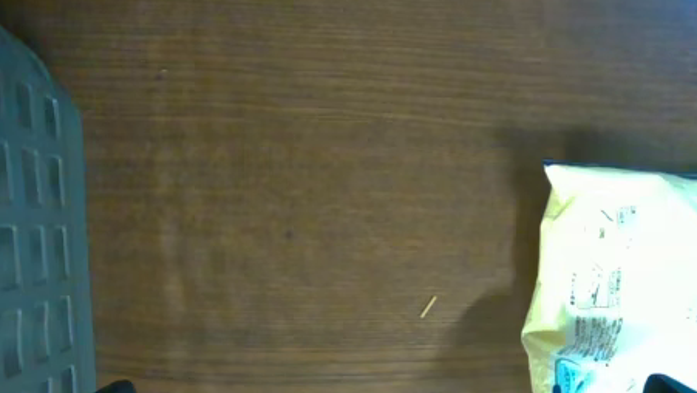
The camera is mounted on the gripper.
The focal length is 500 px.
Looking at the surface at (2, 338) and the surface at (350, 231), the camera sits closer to the surface at (2, 338).
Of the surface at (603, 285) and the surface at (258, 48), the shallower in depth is the surface at (603, 285).
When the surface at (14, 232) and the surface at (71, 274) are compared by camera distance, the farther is the surface at (71, 274).
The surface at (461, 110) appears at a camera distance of 31.9 cm.
